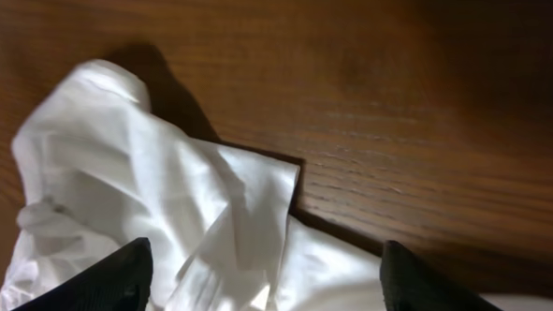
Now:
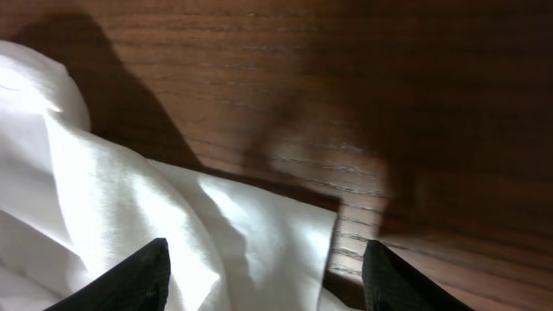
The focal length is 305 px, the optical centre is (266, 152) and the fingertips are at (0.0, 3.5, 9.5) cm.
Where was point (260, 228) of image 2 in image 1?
[254, 176]
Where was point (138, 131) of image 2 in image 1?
[182, 119]
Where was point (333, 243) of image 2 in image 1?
[299, 186]
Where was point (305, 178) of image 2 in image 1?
[283, 146]
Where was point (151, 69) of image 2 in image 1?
[192, 80]
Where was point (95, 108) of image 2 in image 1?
[155, 103]
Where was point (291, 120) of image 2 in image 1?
[276, 111]
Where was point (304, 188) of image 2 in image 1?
[282, 153]
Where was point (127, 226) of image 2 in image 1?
[174, 173]
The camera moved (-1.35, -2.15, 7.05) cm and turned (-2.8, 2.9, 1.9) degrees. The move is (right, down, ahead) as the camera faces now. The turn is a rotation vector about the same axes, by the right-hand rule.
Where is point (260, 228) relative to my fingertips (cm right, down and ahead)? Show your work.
In image 1: (254, 176)
Lens distortion: small
With the camera's turn undone = (254, 176) rotated by (2.8, -2.9, -1.9) degrees = (239, 162)
Disparity in y = 162 − 228 = -66 px
Pixels from centre = 162 − 152 = 10 px
Depth = (focal length × move down − pixels from centre × move ahead) / disparity = (305 × (-2.15) − 10 × 7.05) / (-66) = (-655.75 − 70.5) / (-66) = -726.25 / (-66) = 11.0 cm
Right of the camera = (x − centre x) × depth / focal length = (260 − 266) × 11.0 / 305 = -0.2 cm
Down from the camera = (y − centre y) × depth / focal length = (228 − 152) × 11.0 / 305 = 2.7 cm
Offset = (right, down, depth) − fingertips = (-0.2, 2.7, 11.0) − (0.0, 3.5, 9.5) = (-0.2, -0.8, 1.5) cm
Between the fingers? no
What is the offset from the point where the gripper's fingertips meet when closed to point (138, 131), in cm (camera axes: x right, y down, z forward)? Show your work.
In image 1: (182, 119)
Lens distortion: small
With the camera's turn undone = (182, 119) rotated by (2.8, -2.9, -1.9) degrees = (163, 106)
Disparity in x = 163 − 138 = 25 px
Pixels from centre = 163 − 266 = -103 px
Depth = (focal length × move right − pixels from centre × move ahead) / disparity = (305 × (-1.35) − (-103) × 7.05) / 25 = (-411.75 − (-726.15)) / 25 = 314.4 / 25 = 12.6 cm
Right of the camera = (x − centre x) × depth / focal length = (138 − 266) × 12.6 / 305 = -5.3 cm
Down from the camera = (y − centre y) × depth / focal length = (131 − 152) × 12.6 / 305 = -0.9 cm
Offset = (right, down, depth) − fingertips = (-5.3, -0.9, 12.6) − (0.0, 3.5, 9.5) = (-5.3, -4.4, 3.1) cm
Between the fingers? no
